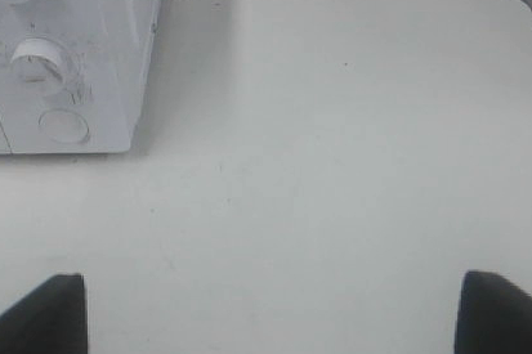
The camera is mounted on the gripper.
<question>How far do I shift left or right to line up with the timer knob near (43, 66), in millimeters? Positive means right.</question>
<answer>-145</answer>
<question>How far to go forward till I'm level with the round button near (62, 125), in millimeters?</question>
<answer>366</answer>
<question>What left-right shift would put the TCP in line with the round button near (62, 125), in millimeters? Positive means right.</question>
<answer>-152</answer>
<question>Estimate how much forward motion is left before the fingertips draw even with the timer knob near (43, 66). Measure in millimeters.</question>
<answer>321</answer>
